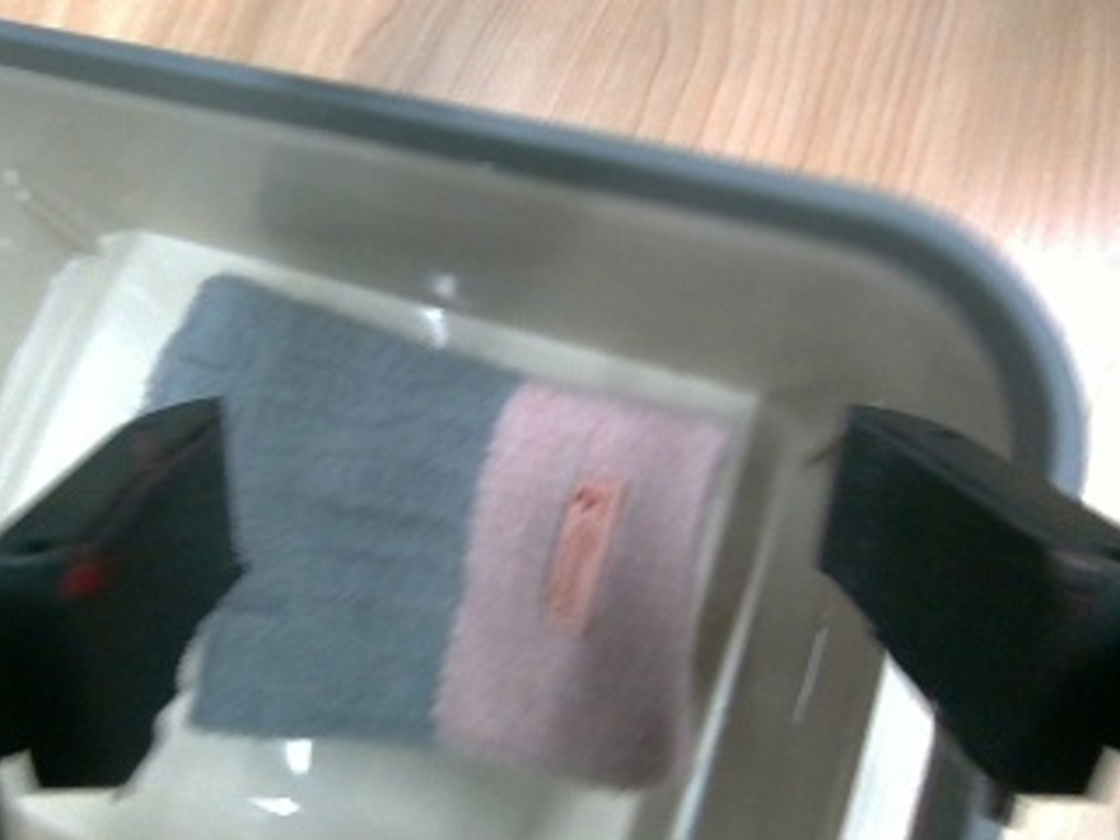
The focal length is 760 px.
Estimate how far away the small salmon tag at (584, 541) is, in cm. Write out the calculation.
Actual size ≈ 3.1 cm
Opposite edges: (560, 627), (601, 482)
Size in pixels = √((601 - 560)² + (627 - 482)²) = 151 px
Distance = focal length × actual size / size in pixels = 760 × 3.1 / 151 = 15.6 cm
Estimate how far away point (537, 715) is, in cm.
15.0
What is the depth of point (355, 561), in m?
0.179
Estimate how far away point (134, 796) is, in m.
0.208
